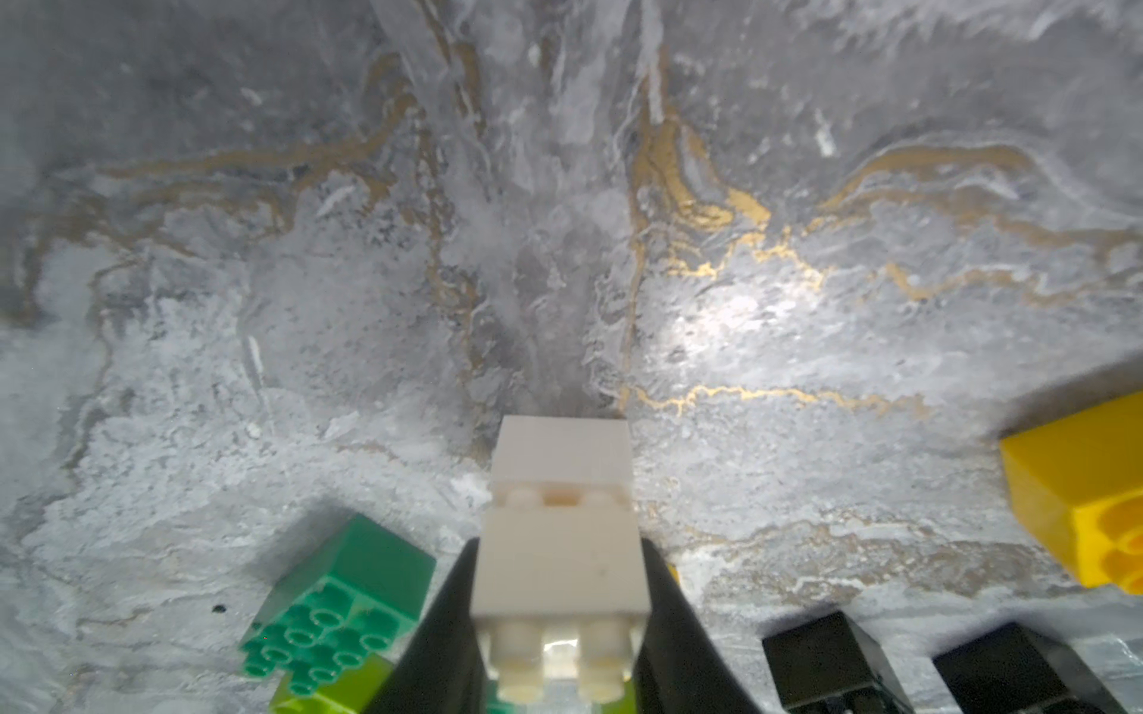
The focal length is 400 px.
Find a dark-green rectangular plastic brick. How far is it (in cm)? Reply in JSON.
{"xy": [335, 613], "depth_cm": 11.1}
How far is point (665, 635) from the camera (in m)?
0.07
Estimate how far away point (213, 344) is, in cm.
9.6
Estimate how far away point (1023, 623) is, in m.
0.14
